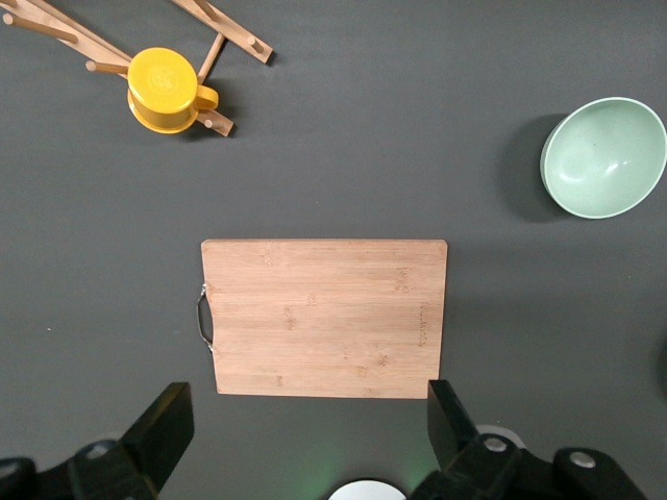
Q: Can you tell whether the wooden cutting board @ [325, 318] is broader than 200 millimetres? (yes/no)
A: Yes.
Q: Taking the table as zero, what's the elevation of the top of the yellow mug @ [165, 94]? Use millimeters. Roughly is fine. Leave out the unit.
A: 119
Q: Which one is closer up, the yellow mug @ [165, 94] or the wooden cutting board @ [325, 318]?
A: yellow mug
